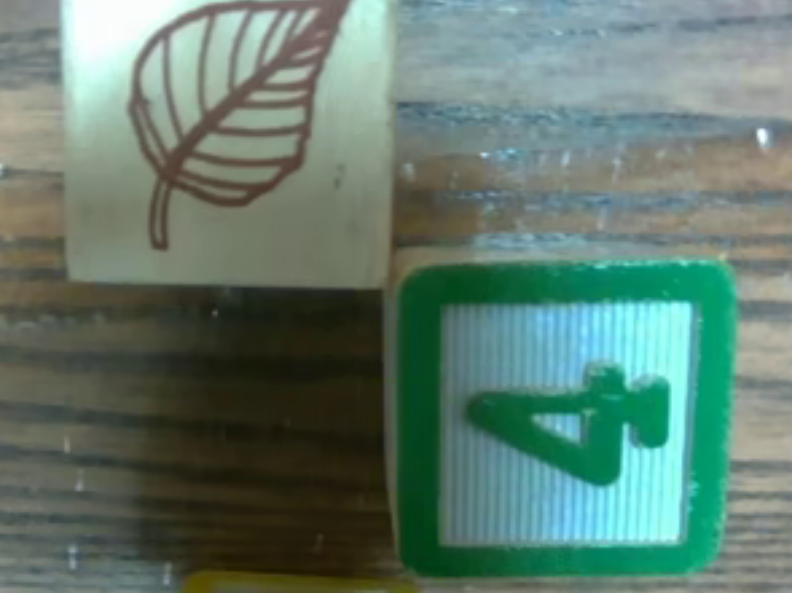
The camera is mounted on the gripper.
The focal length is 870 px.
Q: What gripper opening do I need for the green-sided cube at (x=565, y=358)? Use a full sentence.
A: The true width of the green-sided cube at (x=565, y=358) is 3.0 cm.
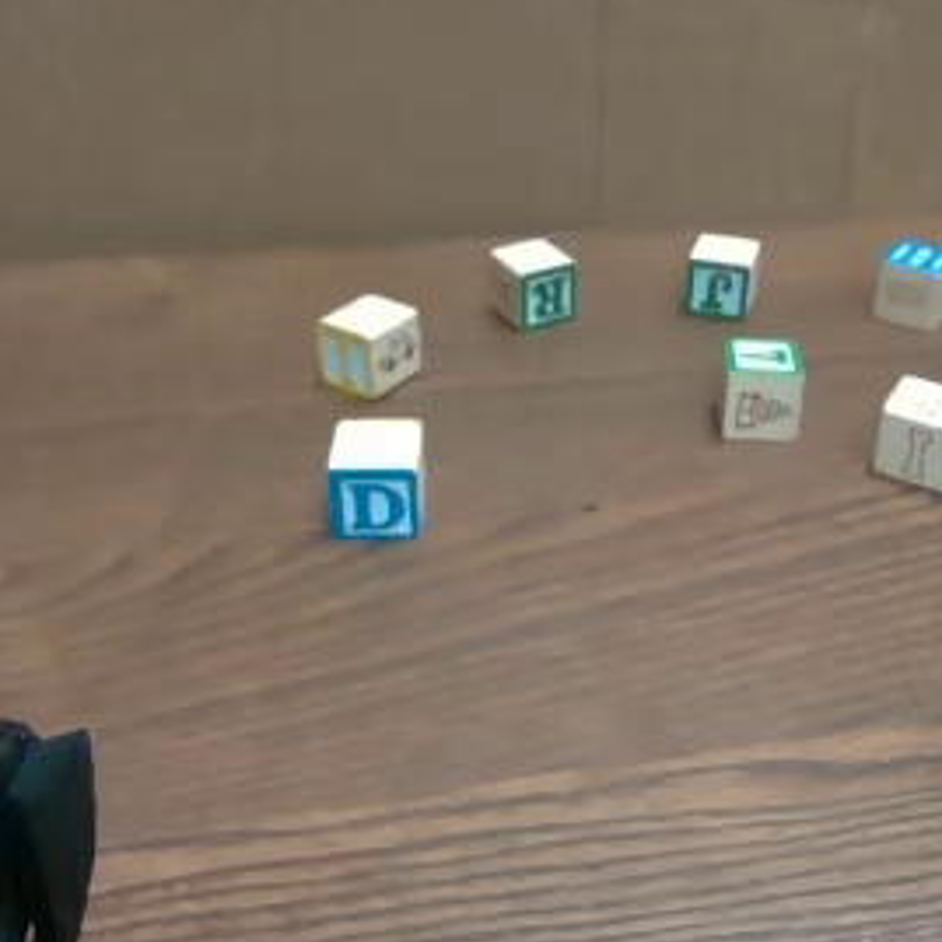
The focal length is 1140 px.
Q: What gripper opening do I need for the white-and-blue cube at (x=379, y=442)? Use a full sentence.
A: The true width of the white-and-blue cube at (x=379, y=442) is 3.1 cm.
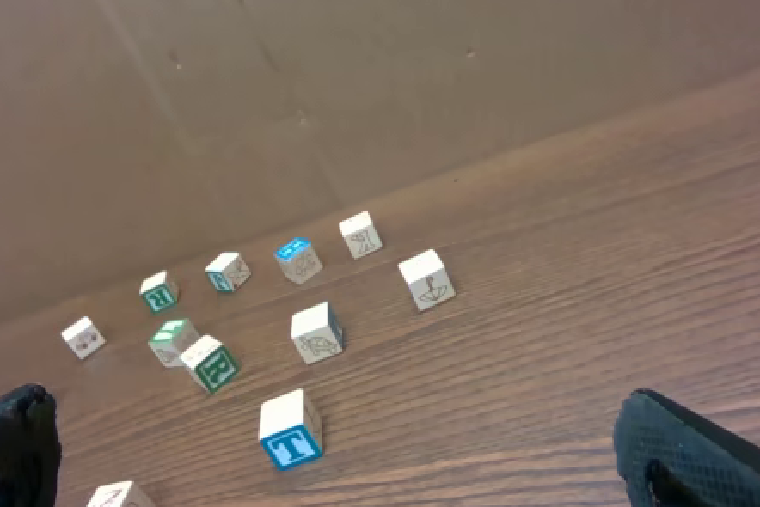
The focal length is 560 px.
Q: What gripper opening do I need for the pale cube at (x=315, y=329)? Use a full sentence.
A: The true width of the pale cube at (x=315, y=329) is 3.4 cm.
